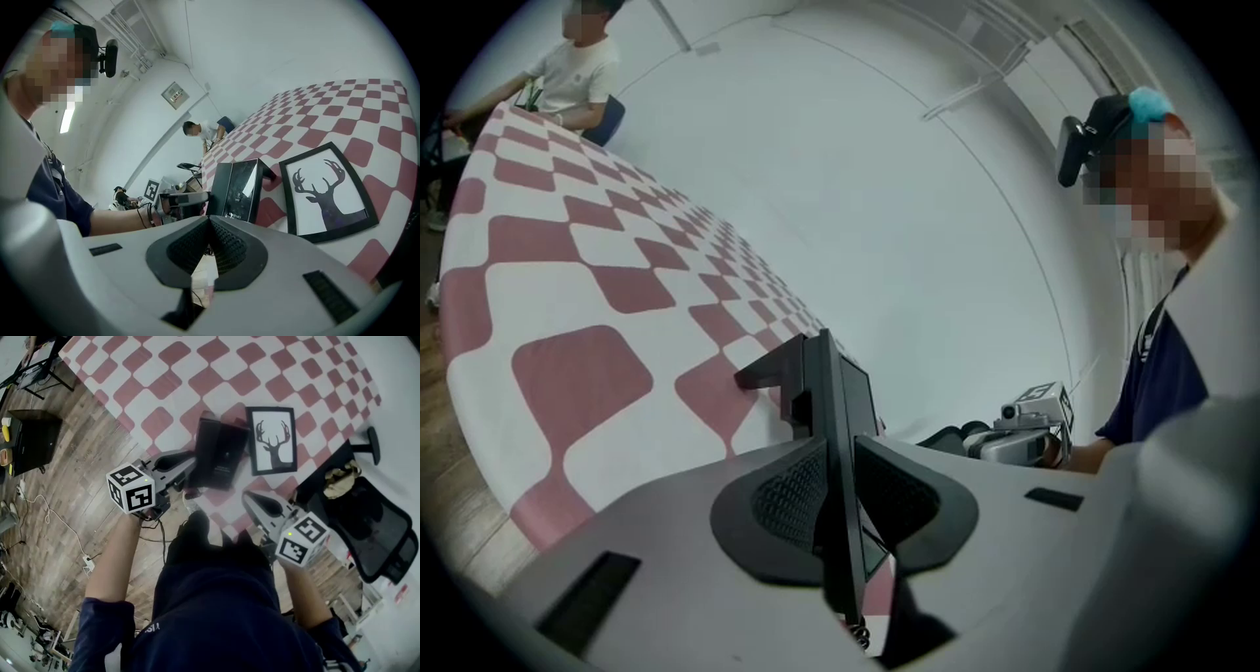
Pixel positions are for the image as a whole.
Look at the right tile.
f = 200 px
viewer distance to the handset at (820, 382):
5 inches
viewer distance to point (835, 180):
33 inches
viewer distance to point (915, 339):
40 inches
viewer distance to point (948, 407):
45 inches
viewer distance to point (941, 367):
42 inches
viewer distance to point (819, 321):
37 inches
